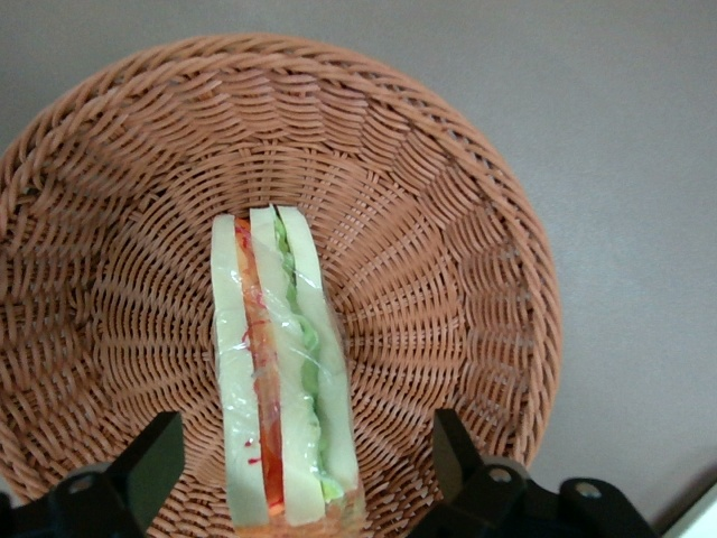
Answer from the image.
Input: How far is pixel <159, 308> to pixel <366, 259>?
A. 0.12m B. 0.06m
Output: A
Input: Tell me the distance from the viewpoint to pixel <159, 308>.
A. 0.12m B. 0.25m
Output: B
Input: Can you tell how far pixel <437, 181> is from the camera?
A. 0.22m B. 0.13m
Output: A
Input: If you stretched a string from pixel <437, 181> straight to pixel <112, 469>, how long would it be?
A. 0.04m B. 0.38m C. 0.08m D. 0.18m
Output: D
Input: Which one is more distant from the lens: pixel <469, 491> or pixel <122, 76>?
A. pixel <122, 76> B. pixel <469, 491>
Output: A
Input: Camera distance of pixel <366, 259>?
A. 0.16m B. 0.25m C. 0.11m
Output: B
Input: quick q: pixel <325, 48> farther from cam than pixel <112, 469>?
A. No B. Yes
Output: B
